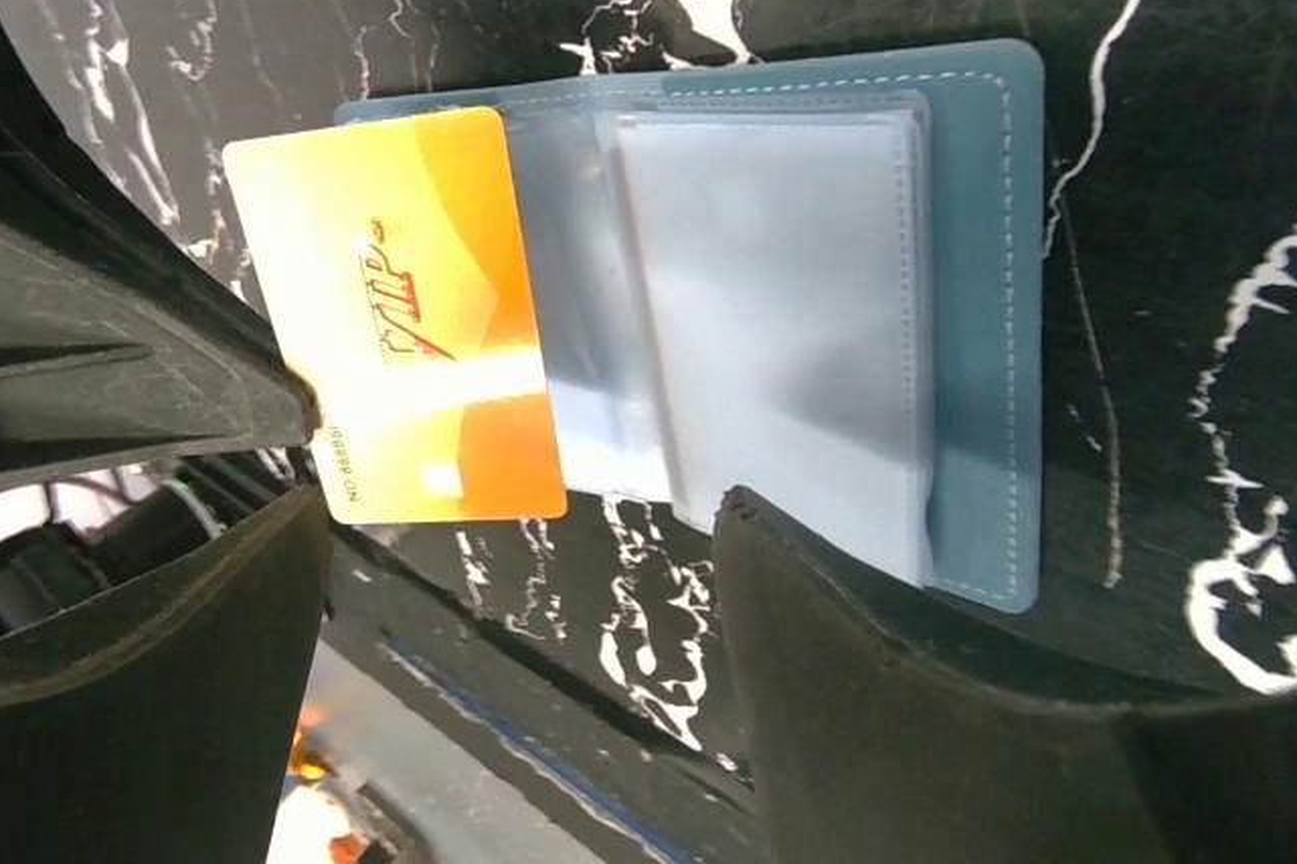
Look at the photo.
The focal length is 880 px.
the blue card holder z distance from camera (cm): 14.3
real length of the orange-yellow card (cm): 8.2
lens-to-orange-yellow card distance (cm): 15.7
